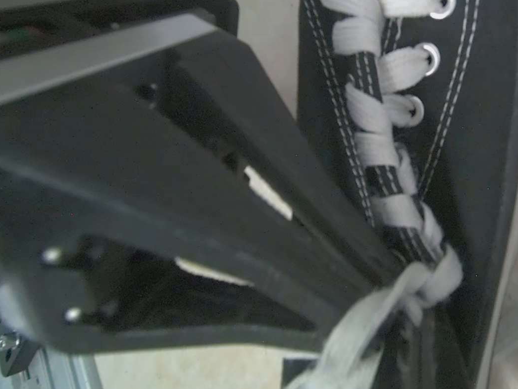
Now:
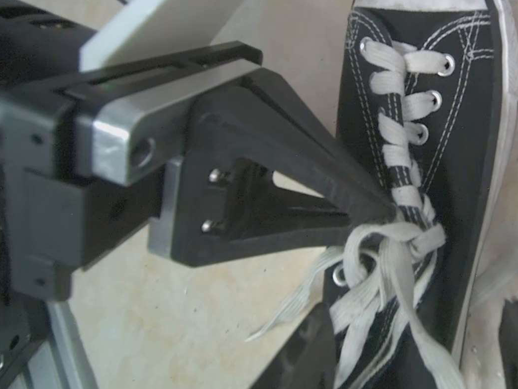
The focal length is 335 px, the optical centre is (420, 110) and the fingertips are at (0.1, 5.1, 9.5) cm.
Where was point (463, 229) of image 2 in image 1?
[479, 253]
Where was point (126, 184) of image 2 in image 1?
out of view
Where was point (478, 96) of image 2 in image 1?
[494, 45]
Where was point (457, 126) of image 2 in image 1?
[464, 95]
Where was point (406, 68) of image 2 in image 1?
[382, 12]
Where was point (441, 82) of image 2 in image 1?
[437, 28]
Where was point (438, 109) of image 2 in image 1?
[435, 71]
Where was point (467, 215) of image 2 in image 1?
[484, 233]
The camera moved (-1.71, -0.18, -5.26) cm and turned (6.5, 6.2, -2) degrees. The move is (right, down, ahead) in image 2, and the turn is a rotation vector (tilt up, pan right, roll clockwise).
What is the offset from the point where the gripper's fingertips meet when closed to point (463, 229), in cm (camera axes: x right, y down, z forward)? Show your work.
In image 1: (479, 253)
Lens distortion: small
Without the rotation = (479, 253) rotated by (-6.5, -6.2, 2) degrees = (439, 300)
Disparity in y = 300 - 229 = 71 px
Pixels from centre = 300 - 110 = 190 px
Depth = (focal length * move down - pixels from centre * move ahead) / disparity = (335 * (-0.18) - 190 * (-5.26)) / 71 = (-60.3 - (-999.4)) / 71 = 939.1 / 71 = 13.2 cm
Right of the camera ≈ 1.7 cm
Down from the camera ≈ 4.4 cm
From the fingertips = (right, down, depth) - fingertips = (1.7, 4.4, 13.2) - (0.1, 5.1, 9.5) = (1.6, -0.7, 3.7) cm
Between the fingers? no
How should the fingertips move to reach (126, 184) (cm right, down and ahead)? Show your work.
In image 1: out of view, so can't triangulate
Depth ≈ 8.4 cm
Right of the camera ≈ -7.4 cm
Down from the camera ≈ 1.7 cm
From the fingertips = (right, down, depth) - fingertips = (-7.4, 1.7, 8.4) - (0.1, 5.1, 9.5) = (-7.5, -3.4, -1.1) cm
Between the fingers? no
